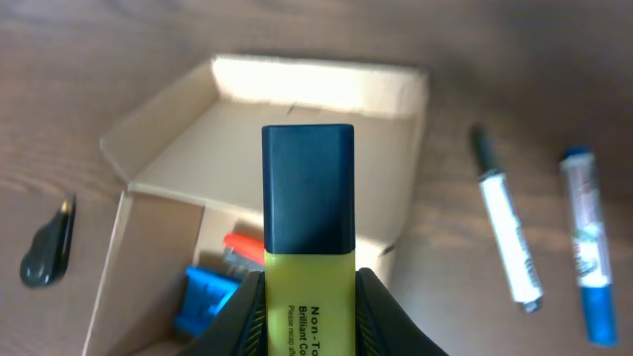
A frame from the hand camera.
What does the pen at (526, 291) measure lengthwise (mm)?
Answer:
about 145 millimetres
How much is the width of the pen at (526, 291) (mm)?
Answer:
about 18 millimetres
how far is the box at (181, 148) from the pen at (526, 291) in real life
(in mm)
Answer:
about 284 millimetres
